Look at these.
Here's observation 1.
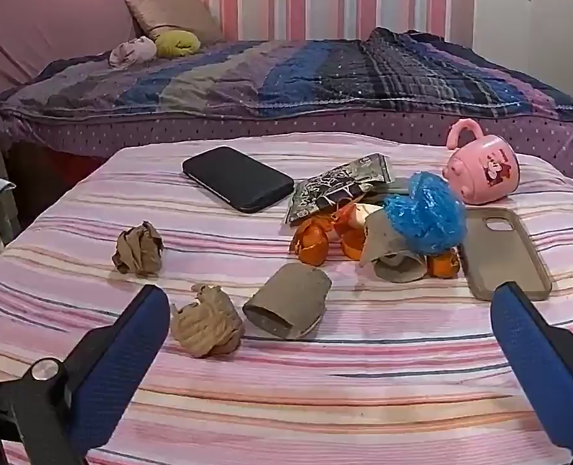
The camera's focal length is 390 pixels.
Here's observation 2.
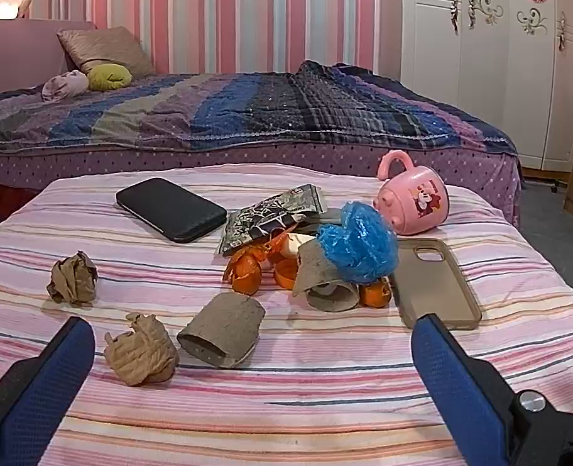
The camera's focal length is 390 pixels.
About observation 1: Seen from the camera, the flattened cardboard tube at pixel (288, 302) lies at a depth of 27.8 cm.
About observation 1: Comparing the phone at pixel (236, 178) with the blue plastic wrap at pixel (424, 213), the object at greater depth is the phone.
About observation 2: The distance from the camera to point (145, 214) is 45.9 cm.
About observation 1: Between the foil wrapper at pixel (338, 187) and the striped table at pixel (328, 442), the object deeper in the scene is the foil wrapper.
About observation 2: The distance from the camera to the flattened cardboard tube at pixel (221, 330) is 26.9 cm.
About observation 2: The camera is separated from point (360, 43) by 265.7 cm.
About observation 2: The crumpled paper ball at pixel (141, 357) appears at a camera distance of 23.3 cm.
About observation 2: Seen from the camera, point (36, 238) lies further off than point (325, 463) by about 20.5 cm.
